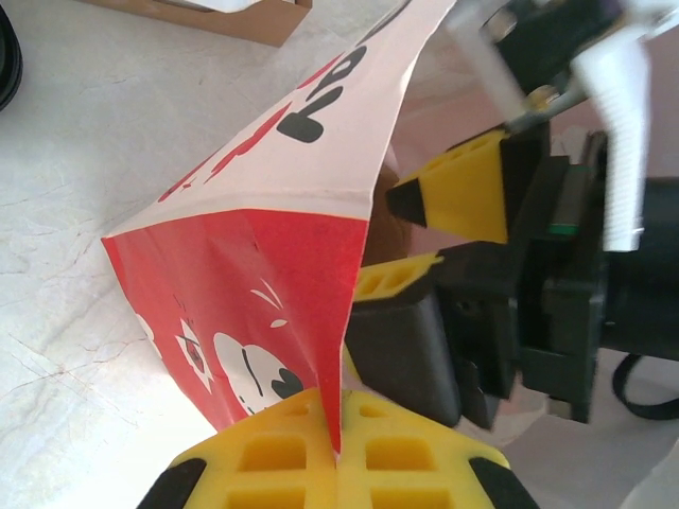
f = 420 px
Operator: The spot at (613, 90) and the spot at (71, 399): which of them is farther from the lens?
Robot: In this photo, of the spot at (613, 90) and the spot at (71, 399), the more distant one is the spot at (71, 399).
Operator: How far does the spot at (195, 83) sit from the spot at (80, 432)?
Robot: The Euclidean distance from the spot at (80, 432) to the spot at (195, 83) measures 25.7 cm.
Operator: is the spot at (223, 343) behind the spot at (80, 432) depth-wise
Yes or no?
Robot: No.
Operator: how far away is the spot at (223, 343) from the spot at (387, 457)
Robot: Measured point to point, the spot at (387, 457) and the spot at (223, 343) are 8.1 cm apart.
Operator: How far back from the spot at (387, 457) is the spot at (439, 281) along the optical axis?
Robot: The depth of the spot at (439, 281) exceeds that of the spot at (387, 457) by 4.0 cm.
